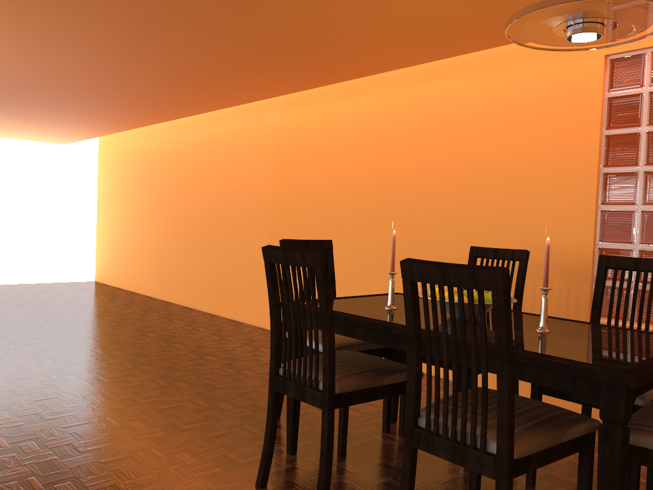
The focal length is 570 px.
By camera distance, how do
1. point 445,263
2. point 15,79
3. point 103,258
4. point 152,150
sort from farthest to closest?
1. point 103,258
2. point 152,150
3. point 15,79
4. point 445,263

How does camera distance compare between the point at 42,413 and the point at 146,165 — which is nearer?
the point at 42,413

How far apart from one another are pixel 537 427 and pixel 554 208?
171cm

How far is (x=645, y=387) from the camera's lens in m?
1.37

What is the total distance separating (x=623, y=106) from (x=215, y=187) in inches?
138

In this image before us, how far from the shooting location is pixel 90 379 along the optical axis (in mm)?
3001

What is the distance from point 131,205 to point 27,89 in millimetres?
2720

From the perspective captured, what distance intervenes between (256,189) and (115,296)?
235 centimetres

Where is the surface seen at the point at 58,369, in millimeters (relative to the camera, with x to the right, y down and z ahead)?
(-1494, 696, 3158)

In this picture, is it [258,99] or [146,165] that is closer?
[258,99]

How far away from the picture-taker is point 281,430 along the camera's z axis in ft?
7.82

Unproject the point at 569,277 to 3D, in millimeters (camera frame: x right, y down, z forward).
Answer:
(1187, 157, 2759)

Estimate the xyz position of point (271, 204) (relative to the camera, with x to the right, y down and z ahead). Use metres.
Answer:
(-0.44, -0.33, 4.55)

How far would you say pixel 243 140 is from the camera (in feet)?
15.9

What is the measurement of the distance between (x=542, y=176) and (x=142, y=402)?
7.39 ft

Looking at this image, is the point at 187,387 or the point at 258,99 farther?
the point at 258,99

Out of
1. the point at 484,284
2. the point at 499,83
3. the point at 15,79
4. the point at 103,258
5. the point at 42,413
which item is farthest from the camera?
the point at 103,258

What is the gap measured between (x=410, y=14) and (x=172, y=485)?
1930 mm

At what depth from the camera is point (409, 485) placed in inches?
56.5

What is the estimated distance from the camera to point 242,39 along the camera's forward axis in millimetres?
2633

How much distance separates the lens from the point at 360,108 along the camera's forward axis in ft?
12.5

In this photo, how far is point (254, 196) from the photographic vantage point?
4722 mm

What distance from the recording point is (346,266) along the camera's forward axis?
3.91m
